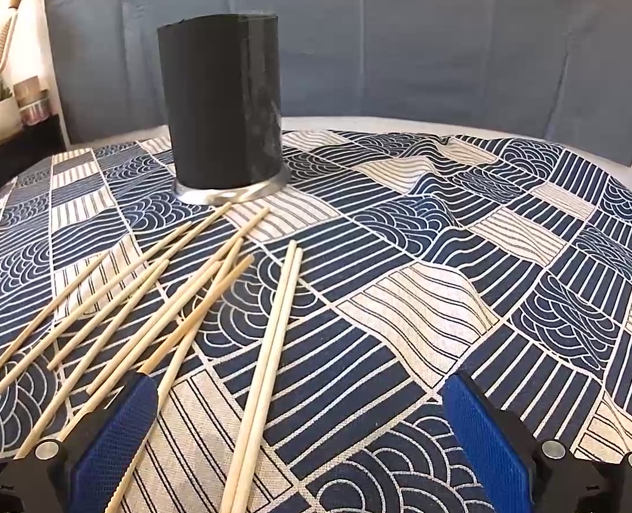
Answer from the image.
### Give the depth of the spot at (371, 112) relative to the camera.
0.532 metres.

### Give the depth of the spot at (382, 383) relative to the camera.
0.149 metres.

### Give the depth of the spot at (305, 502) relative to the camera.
0.104 metres.

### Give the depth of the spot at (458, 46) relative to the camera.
0.450 metres.

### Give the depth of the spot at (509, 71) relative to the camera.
0.460 metres.

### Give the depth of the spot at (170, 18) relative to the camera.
0.443 metres.

